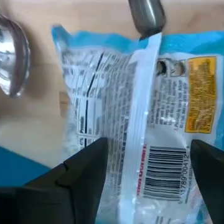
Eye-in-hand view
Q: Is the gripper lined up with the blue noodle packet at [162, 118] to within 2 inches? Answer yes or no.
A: Yes
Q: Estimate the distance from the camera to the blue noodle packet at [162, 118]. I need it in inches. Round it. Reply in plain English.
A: 4 inches from the camera.
